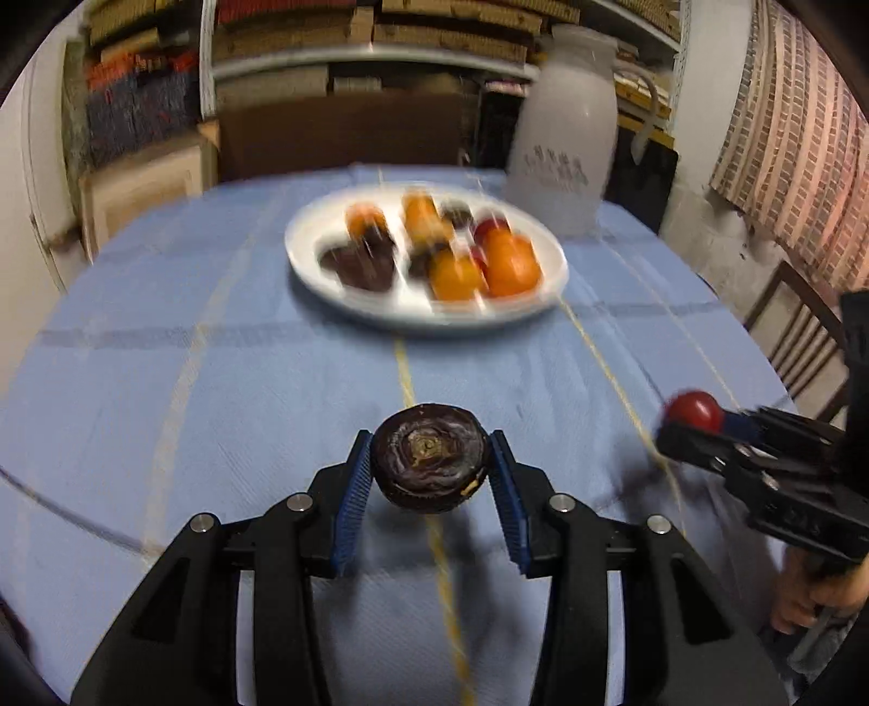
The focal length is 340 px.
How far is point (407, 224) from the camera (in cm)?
31.7
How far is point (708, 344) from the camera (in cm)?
27.5
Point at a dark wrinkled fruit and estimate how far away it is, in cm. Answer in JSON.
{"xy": [429, 452], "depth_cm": 10.6}
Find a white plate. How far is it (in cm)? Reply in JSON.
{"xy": [318, 229], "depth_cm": 30.2}
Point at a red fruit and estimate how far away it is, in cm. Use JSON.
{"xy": [695, 408], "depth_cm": 12.2}
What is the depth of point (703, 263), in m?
1.136
